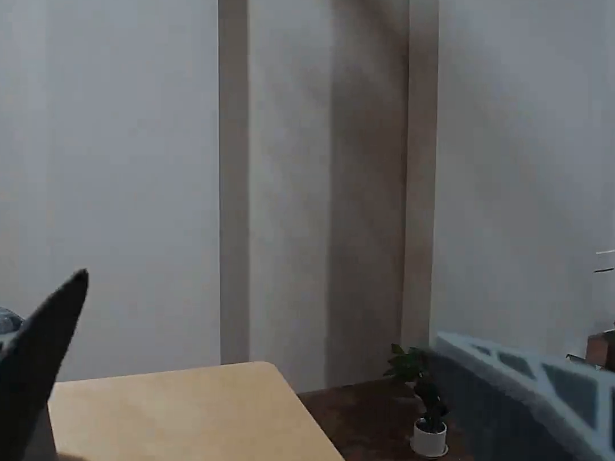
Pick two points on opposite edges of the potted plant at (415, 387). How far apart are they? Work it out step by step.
True span ≈ 36.6 cm
Edges: (401, 346), (440, 457)
Apparent span = √((440 - 401)² + (457 - 346)²) = 118 px
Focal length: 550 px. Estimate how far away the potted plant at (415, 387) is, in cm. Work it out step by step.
Depth = focal length · true span / apparent span = 550 · 36.6 / 118 = 170.6 cm
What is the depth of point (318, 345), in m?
2.059
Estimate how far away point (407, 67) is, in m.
2.057
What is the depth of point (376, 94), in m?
2.029
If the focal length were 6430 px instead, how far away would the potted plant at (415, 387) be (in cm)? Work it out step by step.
Depth = focal length · true span / apparent span = 6430 · 36.6 / 118 = 1994.4 cm
